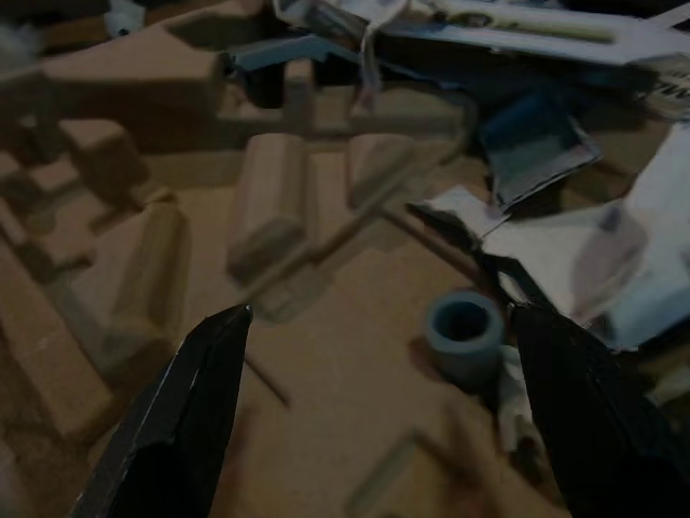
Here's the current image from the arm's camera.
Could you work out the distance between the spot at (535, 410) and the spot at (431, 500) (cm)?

6.4 cm

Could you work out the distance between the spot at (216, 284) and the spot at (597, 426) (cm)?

14.7 cm

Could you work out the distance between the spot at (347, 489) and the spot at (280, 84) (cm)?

20.7 cm

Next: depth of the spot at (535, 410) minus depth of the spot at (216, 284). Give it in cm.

-8.7 cm

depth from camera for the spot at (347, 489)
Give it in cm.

13.7 cm

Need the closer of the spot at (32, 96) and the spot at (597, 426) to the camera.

The spot at (597, 426)

